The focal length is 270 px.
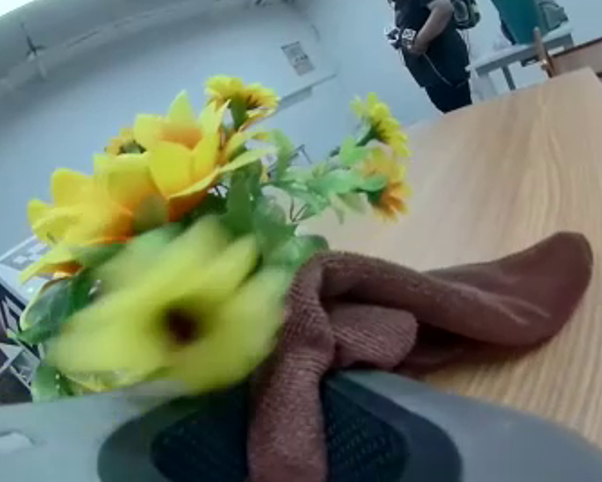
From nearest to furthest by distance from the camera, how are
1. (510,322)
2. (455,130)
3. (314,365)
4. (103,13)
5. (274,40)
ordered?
(314,365), (510,322), (455,130), (103,13), (274,40)

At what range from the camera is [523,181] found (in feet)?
0.683

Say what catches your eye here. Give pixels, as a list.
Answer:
- person (431, 20)
- flowers (179, 186)
- brown cloth (431, 304)

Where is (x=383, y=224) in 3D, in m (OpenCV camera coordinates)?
(0.093, -0.018, 0.302)

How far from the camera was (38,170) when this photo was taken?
6.738 ft

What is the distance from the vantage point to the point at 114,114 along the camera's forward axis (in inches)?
96.80

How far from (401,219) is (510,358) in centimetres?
19.2

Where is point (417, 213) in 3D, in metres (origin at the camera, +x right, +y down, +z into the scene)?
(0.124, -0.028, 0.277)

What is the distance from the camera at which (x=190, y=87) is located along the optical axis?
114.57 inches

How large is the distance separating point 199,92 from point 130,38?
1117mm

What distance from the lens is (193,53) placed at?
288.7 centimetres

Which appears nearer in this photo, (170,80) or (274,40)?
(170,80)

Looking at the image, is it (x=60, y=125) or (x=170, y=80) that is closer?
(x=60, y=125)

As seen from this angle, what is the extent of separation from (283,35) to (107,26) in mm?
2610

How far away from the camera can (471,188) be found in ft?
0.834

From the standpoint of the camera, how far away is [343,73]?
4120mm

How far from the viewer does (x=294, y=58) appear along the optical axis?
12.237ft

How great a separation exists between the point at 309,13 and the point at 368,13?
3.718 ft
